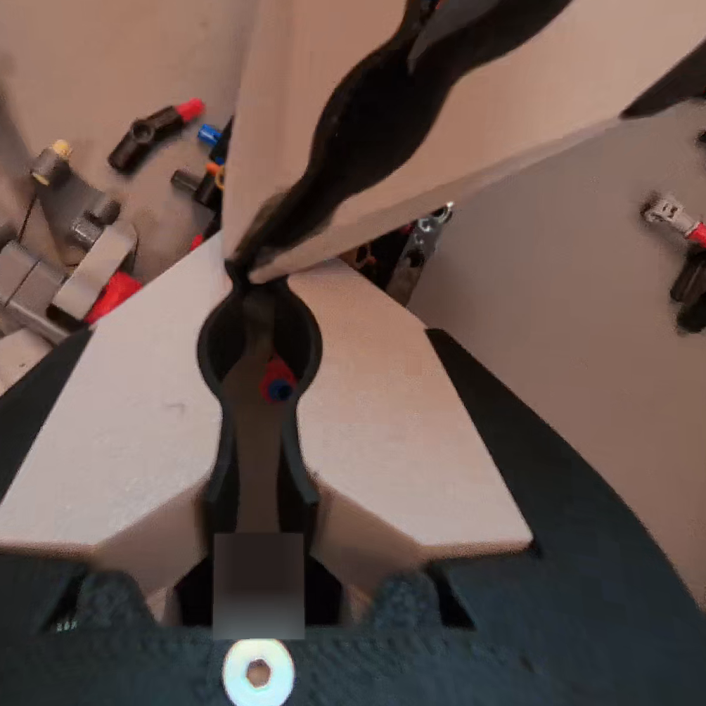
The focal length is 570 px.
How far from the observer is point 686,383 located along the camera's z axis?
232 mm

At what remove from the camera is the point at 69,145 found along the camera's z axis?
0.132 meters

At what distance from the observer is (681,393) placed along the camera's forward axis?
23.1cm

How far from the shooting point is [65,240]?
5.71 inches

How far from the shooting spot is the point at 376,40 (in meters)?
0.074

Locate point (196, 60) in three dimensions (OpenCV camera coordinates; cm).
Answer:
(-4.8, -9.0, 15.7)

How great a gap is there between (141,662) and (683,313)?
0.223 m

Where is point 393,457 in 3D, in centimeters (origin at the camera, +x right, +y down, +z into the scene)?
(0.4, 1.3, 7.7)

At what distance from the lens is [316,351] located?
95 mm

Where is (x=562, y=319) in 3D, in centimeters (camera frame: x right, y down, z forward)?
(6.9, -1.4, 21.1)

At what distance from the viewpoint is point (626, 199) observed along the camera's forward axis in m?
0.219

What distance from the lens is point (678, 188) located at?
0.748ft

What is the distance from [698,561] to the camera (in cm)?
23.6
